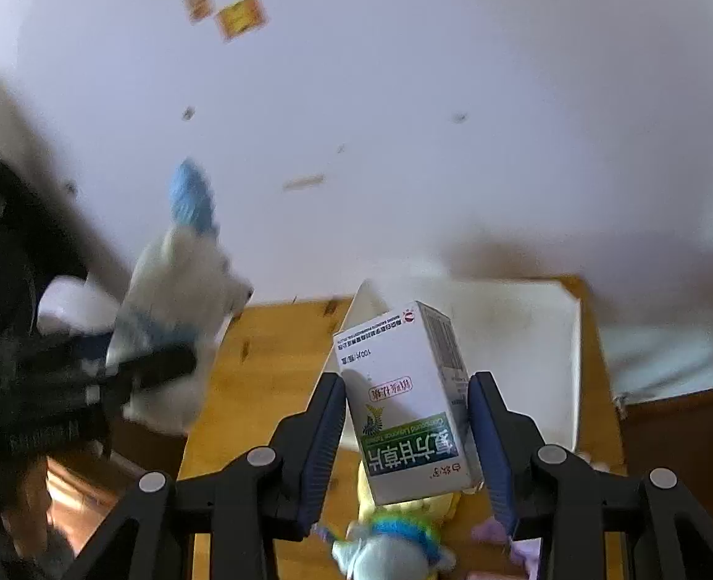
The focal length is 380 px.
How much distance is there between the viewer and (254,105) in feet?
1.402

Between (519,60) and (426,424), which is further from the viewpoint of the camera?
(519,60)

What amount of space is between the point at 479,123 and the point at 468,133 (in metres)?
0.019

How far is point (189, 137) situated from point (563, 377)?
0.585m

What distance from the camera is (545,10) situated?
27.4 cm

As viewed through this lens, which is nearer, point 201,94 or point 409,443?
point 409,443

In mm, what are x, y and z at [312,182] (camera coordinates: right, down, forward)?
(-61, -142, 495)

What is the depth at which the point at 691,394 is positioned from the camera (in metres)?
0.701

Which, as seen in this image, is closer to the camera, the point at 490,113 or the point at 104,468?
the point at 490,113

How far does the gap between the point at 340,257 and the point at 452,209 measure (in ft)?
0.620

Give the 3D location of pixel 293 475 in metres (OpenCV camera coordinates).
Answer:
(-0.014, 0.038, 0.072)

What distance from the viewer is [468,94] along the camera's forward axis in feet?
1.204

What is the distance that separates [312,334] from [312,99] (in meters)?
0.340

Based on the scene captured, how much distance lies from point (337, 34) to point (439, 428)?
1.323ft

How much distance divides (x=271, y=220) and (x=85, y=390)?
439mm

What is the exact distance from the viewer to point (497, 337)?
471 mm

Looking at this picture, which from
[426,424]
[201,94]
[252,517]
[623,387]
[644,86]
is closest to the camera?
[252,517]

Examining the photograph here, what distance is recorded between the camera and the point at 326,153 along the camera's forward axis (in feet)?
1.511

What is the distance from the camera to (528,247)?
49.5cm

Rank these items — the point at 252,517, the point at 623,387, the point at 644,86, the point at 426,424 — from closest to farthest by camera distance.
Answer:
the point at 252,517
the point at 426,424
the point at 644,86
the point at 623,387

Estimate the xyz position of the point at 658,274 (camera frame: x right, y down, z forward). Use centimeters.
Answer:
(47.4, -2.1, 46.5)

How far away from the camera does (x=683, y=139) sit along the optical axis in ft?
1.026

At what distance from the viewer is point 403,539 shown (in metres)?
0.304
